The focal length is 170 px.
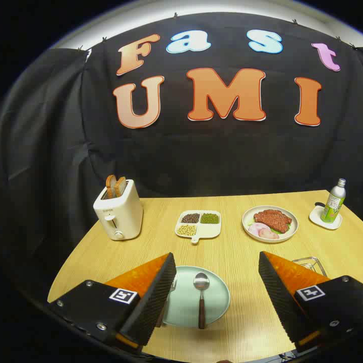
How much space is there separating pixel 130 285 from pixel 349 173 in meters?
1.150

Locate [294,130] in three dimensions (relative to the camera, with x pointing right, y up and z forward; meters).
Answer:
(0.520, 0.296, 0.615)

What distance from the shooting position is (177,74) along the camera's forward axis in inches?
23.97

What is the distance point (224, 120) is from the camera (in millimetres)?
681

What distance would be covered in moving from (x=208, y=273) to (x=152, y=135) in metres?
0.717

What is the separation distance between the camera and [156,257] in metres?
0.443

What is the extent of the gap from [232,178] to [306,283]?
766 millimetres

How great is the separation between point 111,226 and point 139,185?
47.1 cm

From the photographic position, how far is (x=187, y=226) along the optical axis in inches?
21.49

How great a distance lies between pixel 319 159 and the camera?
0.639 m

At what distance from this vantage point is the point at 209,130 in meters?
0.718

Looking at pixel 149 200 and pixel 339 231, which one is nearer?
pixel 339 231

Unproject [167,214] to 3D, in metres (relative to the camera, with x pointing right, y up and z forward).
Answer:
(-0.062, -0.151, 0.664)

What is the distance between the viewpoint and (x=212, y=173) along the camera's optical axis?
2.671 ft

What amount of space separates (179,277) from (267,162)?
688 millimetres

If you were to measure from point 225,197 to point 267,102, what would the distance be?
55.0cm

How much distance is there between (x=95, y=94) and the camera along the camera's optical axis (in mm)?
744

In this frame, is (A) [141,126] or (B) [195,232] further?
(A) [141,126]

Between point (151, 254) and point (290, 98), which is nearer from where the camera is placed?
point (151, 254)

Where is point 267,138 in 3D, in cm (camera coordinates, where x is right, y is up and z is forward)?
(38.7, 23.9, 67.2)

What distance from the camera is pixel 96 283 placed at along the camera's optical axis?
75 millimetres
